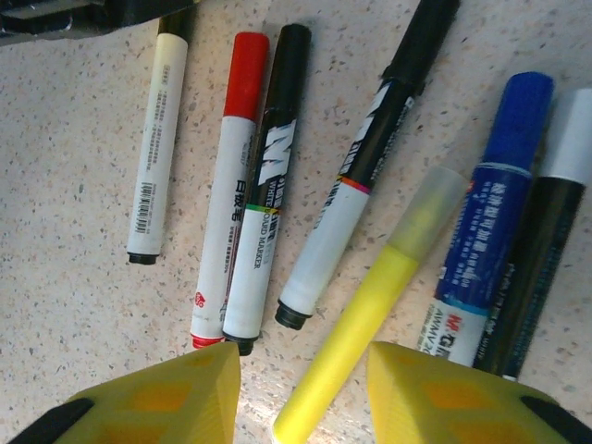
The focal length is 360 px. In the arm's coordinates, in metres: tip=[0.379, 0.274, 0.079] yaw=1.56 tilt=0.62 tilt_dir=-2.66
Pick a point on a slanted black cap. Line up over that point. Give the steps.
Slanted black cap: at (421, 42)
Where the gripper would land: (346, 322)
Gap right in the picture: about 0.032 m
Gap up in the picture: about 0.107 m
Picture right, in the arm's axes = (cos(yaw), sin(yaw)) = (cos(1.56), sin(1.56)) = (0.011, 1.000)
Picture up, in the arm's axes = (-sin(yaw), cos(yaw)) = (-1.000, 0.011)
Move = gap right * picture right + gap up * picture up = 0.032 * (0.011, 1.000) + 0.107 * (-1.000, 0.011) = (-0.107, 0.033) m
Target = tip + move = (0.379, 0.274) + (-0.107, 0.033) = (0.272, 0.307) m
Distance to move = sqrt((-0.107)^2 + 0.033^2) = 0.112 m
Lined up already (within 0.02 m)? 0.112 >= 0.02, so no
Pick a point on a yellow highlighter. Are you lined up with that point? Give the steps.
Yellow highlighter: at (356, 314)
Where the gripper would land: (346, 322)
Gap right in the picture: about 0.004 m
Gap up in the picture: about 0.003 m
Picture right, in the arm's axes = (cos(yaw), sin(yaw)) = (cos(1.56), sin(1.56)) = (0.011, 1.000)
Picture up, in the arm's axes = (-sin(yaw), cos(yaw)) = (-1.000, 0.011)
Move = gap right * picture right + gap up * picture up = 0.004 * (0.011, 1.000) + 0.003 * (-1.000, 0.011) = (-0.003, 0.004) m
Target = tip + move = (0.379, 0.274) + (-0.003, 0.004) = (0.376, 0.278) m
Distance to move = sqrt((-0.003)^2 + 0.004^2) = 0.005 m
Lined up (within 0.02 m)? 0.005 < 0.02, so yes
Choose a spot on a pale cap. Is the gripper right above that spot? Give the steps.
Pale cap: at (573, 139)
Where the gripper would land: (346, 322)
Gap right in the picture: about 0.078 m
Gap up in the picture: about 0.064 m
Picture right, in the arm's axes = (cos(yaw), sin(yaw)) = (cos(1.56), sin(1.56)) = (0.011, 1.000)
Picture up, in the arm's axes = (-sin(yaw), cos(yaw)) = (-1.000, 0.011)
Move = gap right * picture right + gap up * picture up = 0.078 * (0.011, 1.000) + 0.064 * (-1.000, 0.011) = (-0.063, 0.079) m
Target = tip + move = (0.379, 0.274) + (-0.063, 0.079) = (0.316, 0.353) m
Distance to move = sqrt((-0.063)^2 + 0.079^2) = 0.101 m
Lined up (within 0.02 m)? 0.101 >= 0.02, so no
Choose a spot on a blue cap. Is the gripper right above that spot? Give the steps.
Blue cap: at (520, 116)
Where the gripper would land: (346, 322)
Gap right in the picture: about 0.063 m
Gap up in the picture: about 0.074 m
Picture right, in the arm's axes = (cos(yaw), sin(yaw)) = (cos(1.56), sin(1.56)) = (0.011, 1.000)
Picture up, in the arm's axes = (-sin(yaw), cos(yaw)) = (-1.000, 0.011)
Move = gap right * picture right + gap up * picture up = 0.063 * (0.011, 1.000) + 0.074 * (-1.000, 0.011) = (-0.073, 0.064) m
Target = tip + move = (0.379, 0.274) + (-0.073, 0.064) = (0.306, 0.338) m
Distance to move = sqrt((-0.073)^2 + 0.064^2) = 0.097 m
Lined up (within 0.02 m)? 0.097 >= 0.02, so no
